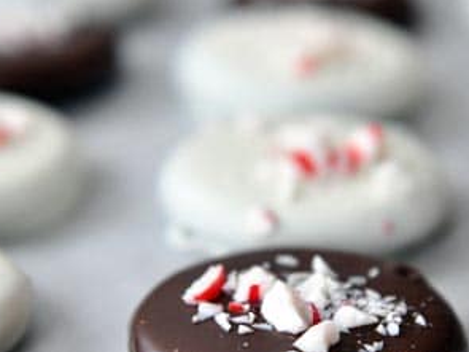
**i need the depth for the round cookie seen at 296,349
[inches] Just the number.**
10.6

**What is the depth value of the white chocolate covered cookie seen at 304,187? [inches] Just the number.**
12.5

**Depth of the spot at 369,53 from the viewer? [inches] Just the number.**
15.0

**From the camera, how far is the spot at 121,241? [inches] Just the number.**
12.8

**The white chocolate covered cookie seen at 304,187 to the round cookie seen at 296,349, how far? [inches] Just the number.**
2.1

**How distant is the spot at 369,53 from the spot at 341,161? [inches] Just the number.**
2.5

**Is the spot at 54,226 in excess of 28 inches from the lens?**
no

**Find the distance between the spot at 54,226 and the spot at 121,241. [inches] Just the number.**
0.6

